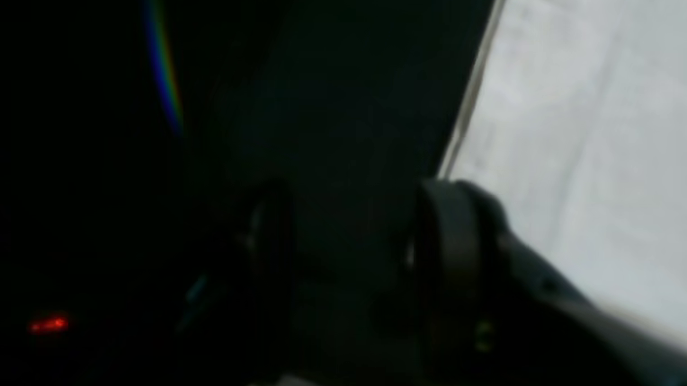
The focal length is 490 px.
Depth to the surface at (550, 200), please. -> Roughly 0.185 meters.
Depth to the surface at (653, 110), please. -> Roughly 0.204 meters.
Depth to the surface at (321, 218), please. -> Roughly 0.162 meters.
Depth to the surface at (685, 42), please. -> Roughly 0.214 meters.
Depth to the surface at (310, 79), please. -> Roughly 0.173 meters.
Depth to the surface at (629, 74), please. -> Roughly 0.204 meters.
